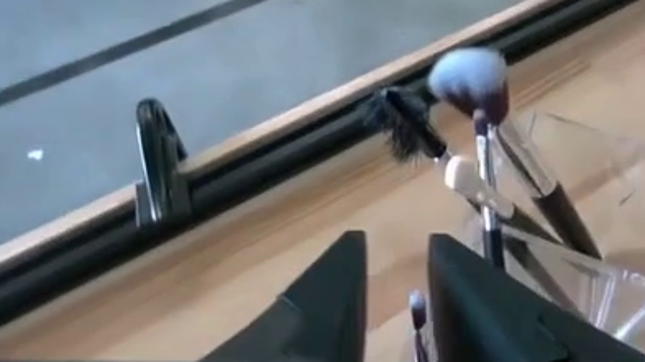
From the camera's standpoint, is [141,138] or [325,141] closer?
[141,138]

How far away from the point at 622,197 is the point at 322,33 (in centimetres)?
155.4

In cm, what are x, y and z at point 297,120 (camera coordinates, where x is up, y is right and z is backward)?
(3.4, -1.3, -30.2)

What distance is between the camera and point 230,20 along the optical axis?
71.18 inches

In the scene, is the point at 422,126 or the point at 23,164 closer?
the point at 422,126

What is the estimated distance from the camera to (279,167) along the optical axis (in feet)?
0.962

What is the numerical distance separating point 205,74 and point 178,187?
144.7 centimetres

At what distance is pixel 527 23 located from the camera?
1.103 ft

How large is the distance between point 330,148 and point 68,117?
1473 mm

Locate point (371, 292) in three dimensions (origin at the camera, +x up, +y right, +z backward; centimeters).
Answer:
(-5.3, 2.4, -25.1)

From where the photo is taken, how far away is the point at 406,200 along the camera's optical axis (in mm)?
279

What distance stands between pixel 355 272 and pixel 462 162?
0.097 meters

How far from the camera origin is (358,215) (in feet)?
0.912

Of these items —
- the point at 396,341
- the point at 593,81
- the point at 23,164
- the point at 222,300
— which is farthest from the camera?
the point at 23,164

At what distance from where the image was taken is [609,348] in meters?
0.061

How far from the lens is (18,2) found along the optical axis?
196.0 cm

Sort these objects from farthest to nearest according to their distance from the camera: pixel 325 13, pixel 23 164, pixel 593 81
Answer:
pixel 325 13 → pixel 23 164 → pixel 593 81

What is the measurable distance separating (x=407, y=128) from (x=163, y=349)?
0.519 ft

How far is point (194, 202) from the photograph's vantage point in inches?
11.02

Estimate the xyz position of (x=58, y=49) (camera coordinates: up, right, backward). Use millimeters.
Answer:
(429, -859, -1777)

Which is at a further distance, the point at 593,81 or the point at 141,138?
the point at 593,81

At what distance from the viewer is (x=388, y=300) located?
248mm

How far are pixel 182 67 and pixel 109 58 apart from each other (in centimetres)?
25.3
